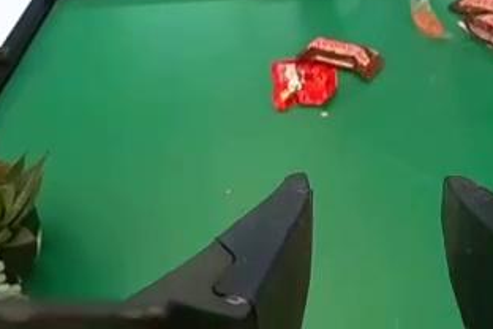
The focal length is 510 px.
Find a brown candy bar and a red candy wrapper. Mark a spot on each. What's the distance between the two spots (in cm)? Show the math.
Brown candy bar: at (349, 56), depth ≈ 55.2 cm
Red candy wrapper: at (304, 79), depth ≈ 54.3 cm
Gap in the image plane ≈ 5.6 cm
Depth gap = 55.2 − 54.3 = 0.9 cm
Total distance = √(gap in the image plane² + depth gap²) = √(5.6² + 0.9²) = 5.7 cm
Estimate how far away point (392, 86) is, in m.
0.541
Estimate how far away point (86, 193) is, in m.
0.469
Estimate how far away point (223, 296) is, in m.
0.060
